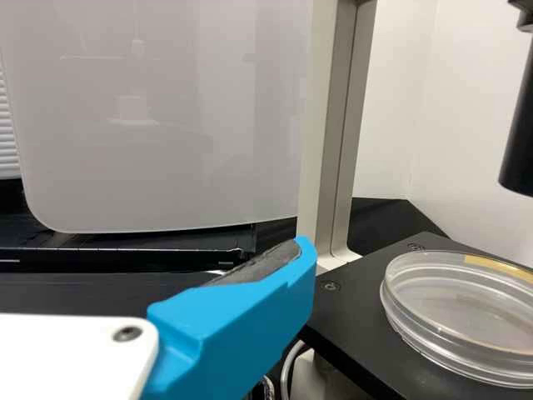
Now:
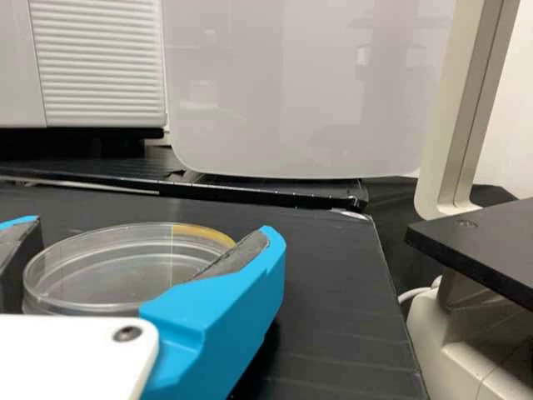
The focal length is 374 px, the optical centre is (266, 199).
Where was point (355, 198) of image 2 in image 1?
[241, 250]
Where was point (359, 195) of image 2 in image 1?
[246, 245]
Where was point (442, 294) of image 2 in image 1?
[317, 361]
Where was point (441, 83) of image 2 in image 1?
[305, 135]
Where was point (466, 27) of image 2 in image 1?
[320, 81]
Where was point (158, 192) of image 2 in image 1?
[18, 261]
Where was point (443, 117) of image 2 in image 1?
[310, 168]
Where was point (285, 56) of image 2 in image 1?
[152, 104]
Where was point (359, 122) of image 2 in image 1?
[241, 167]
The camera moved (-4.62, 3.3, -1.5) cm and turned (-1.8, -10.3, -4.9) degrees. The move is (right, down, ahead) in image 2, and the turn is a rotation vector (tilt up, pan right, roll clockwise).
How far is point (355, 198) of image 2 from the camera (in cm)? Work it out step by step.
Same point in image 1: (241, 250)
Lens distortion: small
Without the rotation = (241, 250) rotated by (1.8, 10.3, 4.9) degrees = (305, 239)
Parallax in x = 305 − 355 = -50 px
Pixels from centre = 305 − 266 = 39 px
Depth = (focal length × move right − pixels from centre × move ahead) / parallax = (374 × (-4.62) − 39 × (-1.5)) / (-50) = (-1727.88 − (-58.5)) / (-50) = -1669.38 / (-50) = 33.4 cm
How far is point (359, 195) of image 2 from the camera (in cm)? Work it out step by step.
Same point in image 1: (246, 245)
Lens distortion: small
Without the rotation = (246, 245) rotated by (1.8, 10.3, 4.9) degrees = (310, 234)
Parallax in x = 310 − 359 = -49 px
Pixels from centre = 310 − 266 = 44 px
Depth = (focal length × move right − pixels from centre × move ahead) / parallax = (374 × (-4.62) − 44 × (-1.5)) / (-49) = (-1727.88 − (-66)) / (-49) = -1661.88 / (-49) = 33.9 cm
